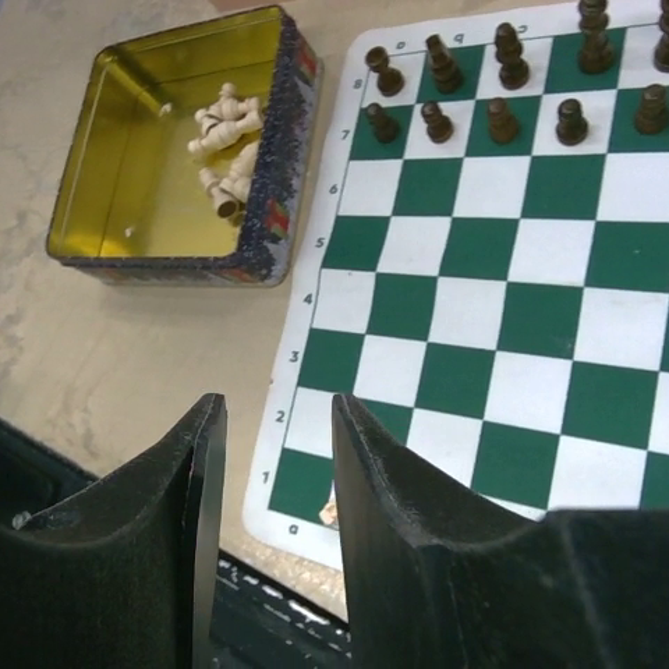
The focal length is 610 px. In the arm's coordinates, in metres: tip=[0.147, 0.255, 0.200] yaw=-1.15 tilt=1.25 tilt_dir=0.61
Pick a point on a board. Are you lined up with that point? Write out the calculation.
Board: at (579, 307)
Spot straight below the gripper: (466, 471)
Offset right in the picture ~ 0.063 m
Offset up in the picture ~ 0.076 m
Picture right, in the arm's axes = (cos(yaw), sin(yaw)) = (cos(-1.15), sin(-1.15)) = (0.408, -0.913)
Picture up, in the arm's axes = (-sin(yaw), cos(yaw)) = (0.913, 0.408)
Move = offset right * picture right + offset up * picture up = 0.063 * (0.408, -0.913) + 0.076 * (0.913, 0.408) = (0.095, -0.027) m
Goal = tip + move = (0.147, 0.255) + (0.095, -0.027) = (0.242, 0.228) m
Distance to move = sqrt(0.095**2 + (-0.027)**2) = 0.099 m
Lined up (within 0.02 m)? 0.099 >= 0.02, so no
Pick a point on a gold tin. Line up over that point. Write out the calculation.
Gold tin: at (140, 230)
Spot straight below the gripper: (466, 471)
Offset right in the picture ~ -0.223 m
Offset up in the picture ~ 0.189 m
Picture right, in the arm's axes = (cos(yaw), sin(yaw)) = (cos(-1.15), sin(-1.15)) = (0.408, -0.913)
Picture up, in the arm's axes = (-sin(yaw), cos(yaw)) = (0.913, 0.408)
Move = offset right * picture right + offset up * picture up = -0.223 * (0.408, -0.913) + 0.189 * (0.913, 0.408) = (0.082, 0.281) m
Goal = tip + move = (0.147, 0.255) + (0.082, 0.281) = (0.229, 0.536) m
Distance to move = sqrt(0.082**2 + 0.281**2) = 0.293 m
Lined up to begin with (within 0.02 m)? 0.293 >= 0.02, so no
